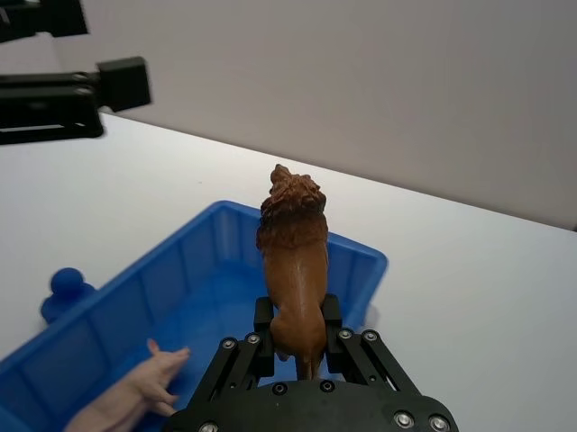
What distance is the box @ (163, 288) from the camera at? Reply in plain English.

The distance between the camera and the box @ (163, 288) comes out to 30.6 cm.

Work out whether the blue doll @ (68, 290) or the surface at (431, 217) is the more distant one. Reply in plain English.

Between the blue doll @ (68, 290) and the surface at (431, 217), the one lying at greater depth is the surface at (431, 217).

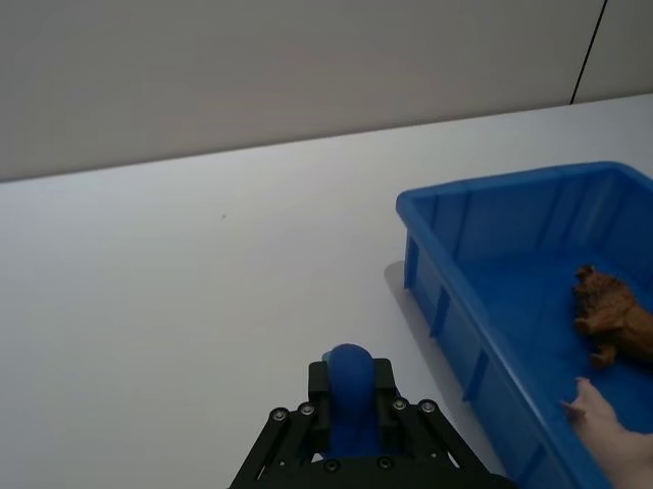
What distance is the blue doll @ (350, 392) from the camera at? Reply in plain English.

The distance between the camera and the blue doll @ (350, 392) comes out to 15.6 cm.

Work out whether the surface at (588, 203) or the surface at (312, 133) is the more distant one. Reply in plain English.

Between the surface at (588, 203) and the surface at (312, 133), the one lying at greater depth is the surface at (312, 133).

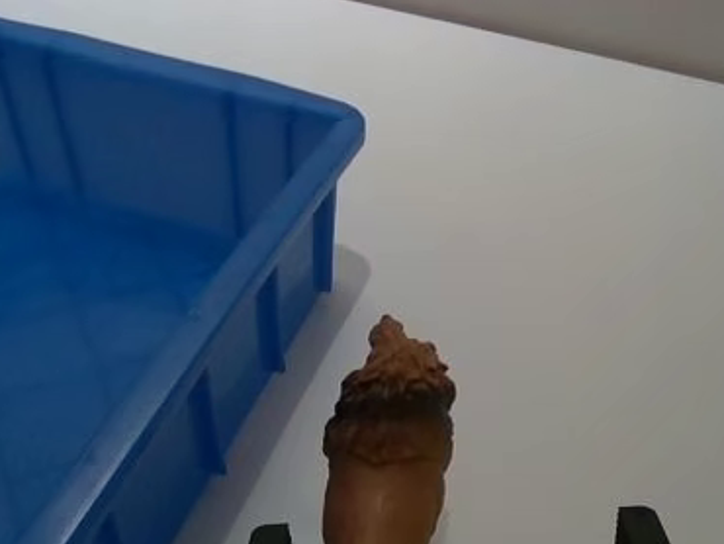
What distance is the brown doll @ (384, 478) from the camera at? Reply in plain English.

The distance between the camera and the brown doll @ (384, 478) comes out to 18.7 cm.

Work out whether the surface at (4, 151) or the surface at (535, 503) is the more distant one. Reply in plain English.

Between the surface at (4, 151) and the surface at (535, 503), the one lying at greater depth is the surface at (4, 151).

